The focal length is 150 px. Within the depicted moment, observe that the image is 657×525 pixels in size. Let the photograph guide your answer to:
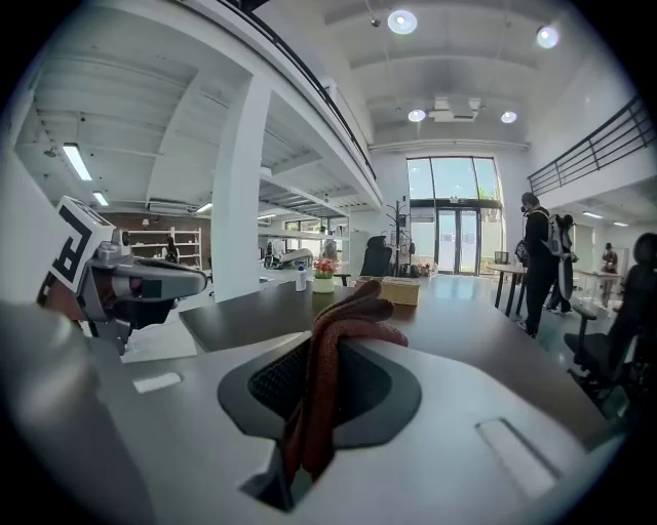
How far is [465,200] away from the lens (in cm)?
421.4

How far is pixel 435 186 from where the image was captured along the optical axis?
15.246 ft

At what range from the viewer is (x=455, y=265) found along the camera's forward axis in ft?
15.079

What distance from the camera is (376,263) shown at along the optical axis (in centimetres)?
185.9

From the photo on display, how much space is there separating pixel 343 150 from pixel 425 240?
4.418 meters

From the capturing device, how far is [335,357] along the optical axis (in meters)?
0.086

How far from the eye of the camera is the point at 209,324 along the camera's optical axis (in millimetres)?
428

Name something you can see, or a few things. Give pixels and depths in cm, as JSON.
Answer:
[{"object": "cloth", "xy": [334, 354], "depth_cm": 8.6}]

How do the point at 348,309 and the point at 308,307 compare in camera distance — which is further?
the point at 308,307

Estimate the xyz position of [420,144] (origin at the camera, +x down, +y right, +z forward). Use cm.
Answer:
(-394.1, 324.8, 419.0)

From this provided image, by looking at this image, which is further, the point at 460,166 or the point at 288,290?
the point at 460,166

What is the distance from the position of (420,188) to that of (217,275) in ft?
20.789

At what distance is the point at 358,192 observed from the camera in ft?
12.554

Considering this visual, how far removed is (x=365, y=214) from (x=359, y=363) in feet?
19.981

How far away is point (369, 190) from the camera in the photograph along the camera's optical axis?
388.6 centimetres

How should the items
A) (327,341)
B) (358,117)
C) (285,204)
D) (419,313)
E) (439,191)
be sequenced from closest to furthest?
(327,341) < (419,313) < (285,204) < (358,117) < (439,191)

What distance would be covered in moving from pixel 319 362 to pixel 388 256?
1744mm

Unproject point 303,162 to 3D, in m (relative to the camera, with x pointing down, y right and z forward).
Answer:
(-1.681, -0.416, 2.484)
